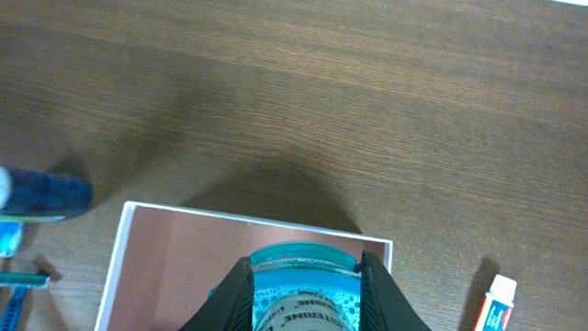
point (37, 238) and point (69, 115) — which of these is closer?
point (37, 238)

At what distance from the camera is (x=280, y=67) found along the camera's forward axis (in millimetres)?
332

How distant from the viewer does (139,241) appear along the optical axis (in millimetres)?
233

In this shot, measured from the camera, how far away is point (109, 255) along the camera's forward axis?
0.977ft

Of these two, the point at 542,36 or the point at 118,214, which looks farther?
the point at 542,36

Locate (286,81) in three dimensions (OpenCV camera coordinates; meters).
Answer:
(-0.006, -0.092, 0.329)

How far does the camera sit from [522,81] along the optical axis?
1.065 feet

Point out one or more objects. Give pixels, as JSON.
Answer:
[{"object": "teal bottle", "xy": [303, 290]}]

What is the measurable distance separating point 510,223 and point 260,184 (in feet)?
0.838

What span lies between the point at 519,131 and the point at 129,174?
16.41 inches

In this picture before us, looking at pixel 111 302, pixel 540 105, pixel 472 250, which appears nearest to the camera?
pixel 111 302

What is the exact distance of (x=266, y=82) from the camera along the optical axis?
32.9cm

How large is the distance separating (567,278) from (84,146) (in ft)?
1.666

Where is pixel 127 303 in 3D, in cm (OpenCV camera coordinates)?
(-12.7, 10.8, 22.9)

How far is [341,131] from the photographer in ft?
1.042

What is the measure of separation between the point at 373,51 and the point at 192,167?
9.32 inches

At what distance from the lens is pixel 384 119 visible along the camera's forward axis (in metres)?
0.319

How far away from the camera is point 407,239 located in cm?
29.6
